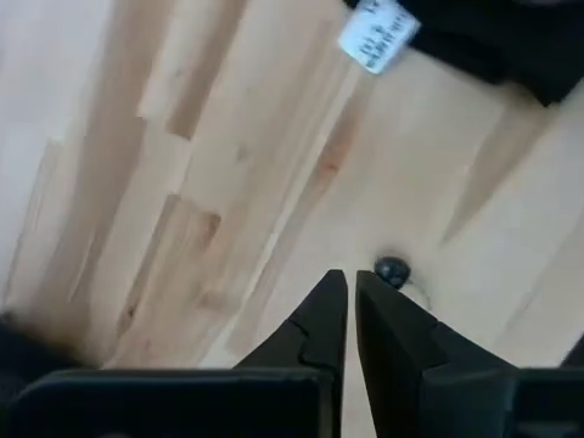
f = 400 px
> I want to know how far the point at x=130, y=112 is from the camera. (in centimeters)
About 29.3 cm.
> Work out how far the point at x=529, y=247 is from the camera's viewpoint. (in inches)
About 10.5 in.
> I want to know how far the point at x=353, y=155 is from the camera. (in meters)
About 0.273 m.
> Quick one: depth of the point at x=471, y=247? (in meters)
About 0.274 m.
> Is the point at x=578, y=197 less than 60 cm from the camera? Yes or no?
Yes.
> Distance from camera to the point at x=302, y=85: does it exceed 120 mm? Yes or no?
Yes.
